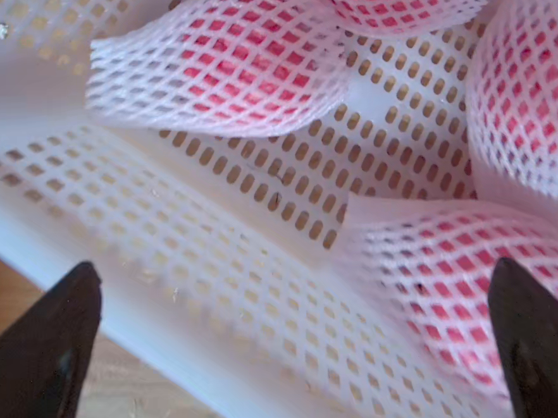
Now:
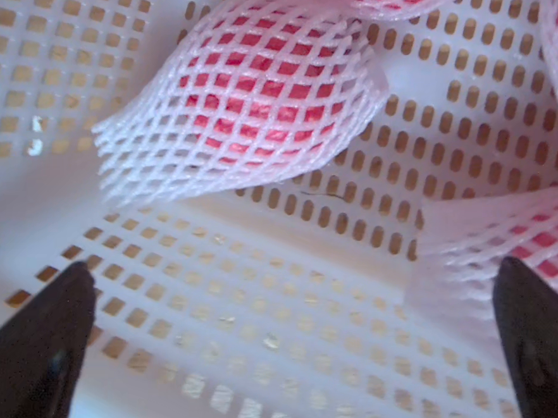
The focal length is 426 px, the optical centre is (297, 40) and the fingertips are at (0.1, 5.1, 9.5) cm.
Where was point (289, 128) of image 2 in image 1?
[265, 98]
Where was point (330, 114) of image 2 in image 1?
[298, 100]
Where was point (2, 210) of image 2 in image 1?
out of view
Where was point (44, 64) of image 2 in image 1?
out of view
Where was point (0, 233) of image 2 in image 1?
out of view
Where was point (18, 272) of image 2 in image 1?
out of view
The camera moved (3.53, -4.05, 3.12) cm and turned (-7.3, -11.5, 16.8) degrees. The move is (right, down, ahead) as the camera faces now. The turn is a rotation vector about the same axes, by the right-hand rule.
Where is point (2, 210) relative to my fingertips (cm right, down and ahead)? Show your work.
Match in image 1: out of view, so can't triangulate
Estimated depth ≈ 17.5 cm
Right of the camera ≈ -12.1 cm
Down from the camera ≈ 6.5 cm
From the fingertips = (right, down, depth) - fingertips = (-12.1, 6.5, 17.5) - (0.1, 5.1, 9.5) = (-12.2, 1.4, 8.0) cm
Between the fingers? no
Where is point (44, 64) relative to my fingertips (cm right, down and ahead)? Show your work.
Match in image 1: out of view, so can't triangulate
Estimated depth ≈ 18.8 cm
Right of the camera = (x - centre x) * depth / focal length = (44 - 297) * 18.8 / 426 = -11.2 cm
Down from the camera = (y - centre y) * depth / focal length = (64 - 40) * 18.8 / 426 = 1.1 cm
From the fingertips = (right, down, depth) - fingertips = (-11.2, 1.1, 18.8) - (0.1, 5.1, 9.5) = (-11.3, -4.0, 9.3) cm
Between the fingers? no
